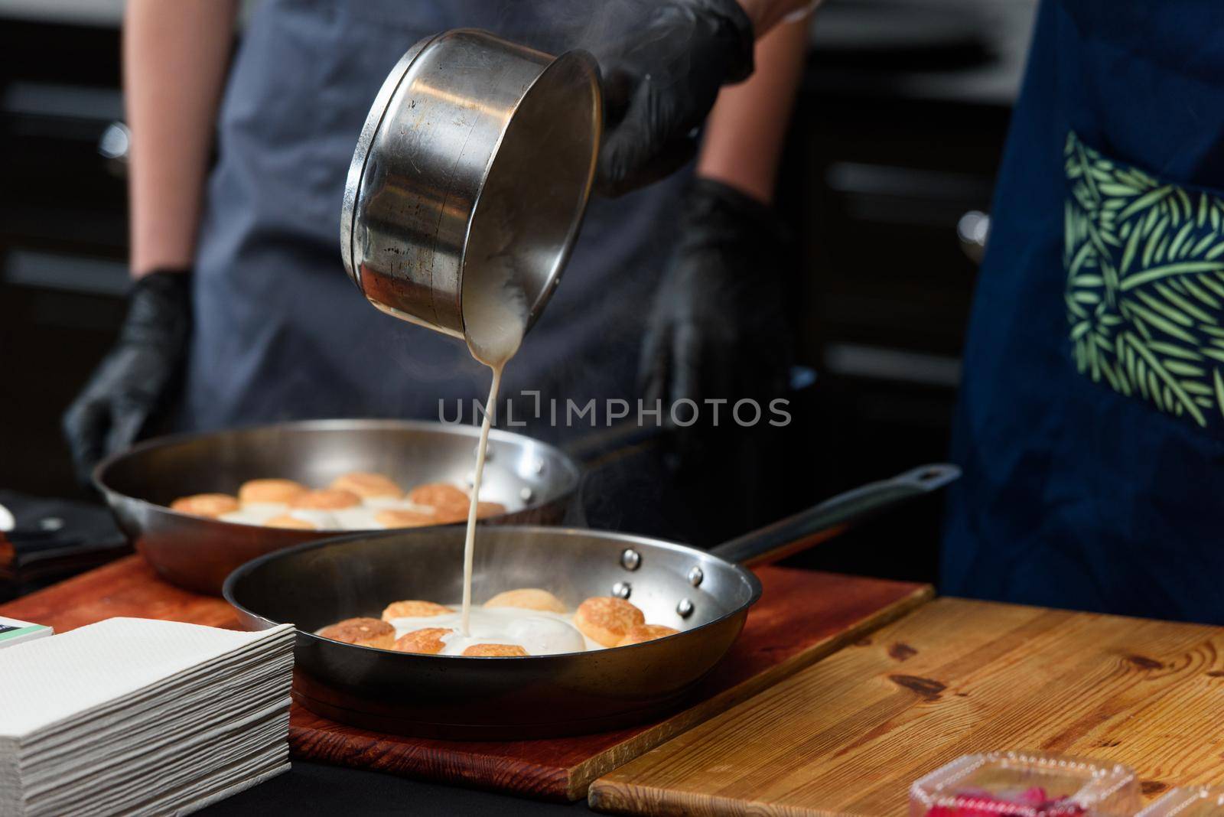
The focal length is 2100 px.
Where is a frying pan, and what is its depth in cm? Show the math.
Location: (524, 563)
Edge pixels: (242, 624), (958, 471)
Size in pixels = √((958 − 242)² + (624 − 471)²) = 732 px
Real size ≈ 36.9 cm
Depth = focal length × real size / size in pixels = 2100 × 36.9 / 732 = 105.9 cm
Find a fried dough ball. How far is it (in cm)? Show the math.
Location: (528, 600)
Edge pixels: (485, 602), (564, 606)
Size in pixels = √((564 − 485)² + (606 − 602)²) = 79 px
Real size ≈ 4.2 cm
Depth = focal length × real size / size in pixels = 2100 × 4.2 / 79 = 111.6 cm
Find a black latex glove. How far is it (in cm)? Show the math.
Location: (720, 316)
Edge pixels: (698, 463), (737, 191)
Size in pixels = √((737 − 698)² + (463 − 191)²) = 275 px
Real size ≈ 19.3 cm
Depth = focal length × real size / size in pixels = 2100 × 19.3 / 275 = 147.4 cm
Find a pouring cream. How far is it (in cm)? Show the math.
Location: (493, 351)
Edge pixels: (463, 633), (503, 255)
Size in pixels = √((503 − 463)² + (633 − 255)²) = 380 px
Real size ≈ 19.5 cm
Depth = focal length × real size / size in pixels = 2100 × 19.5 / 380 = 107.8 cm
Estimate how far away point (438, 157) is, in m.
0.99
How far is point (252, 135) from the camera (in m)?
1.59
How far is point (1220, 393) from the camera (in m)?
1.15
